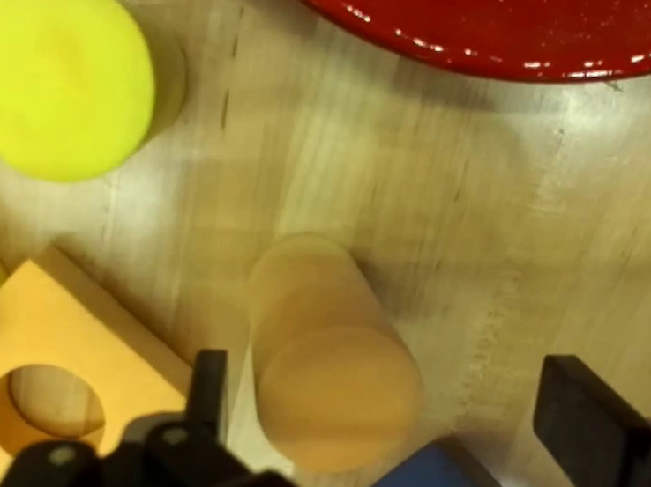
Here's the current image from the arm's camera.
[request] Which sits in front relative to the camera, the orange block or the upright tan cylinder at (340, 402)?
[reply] The upright tan cylinder.
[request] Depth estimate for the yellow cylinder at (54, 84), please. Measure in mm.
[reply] 122 millimetres.
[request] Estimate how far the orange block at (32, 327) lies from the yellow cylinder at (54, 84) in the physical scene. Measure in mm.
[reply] 94 millimetres.
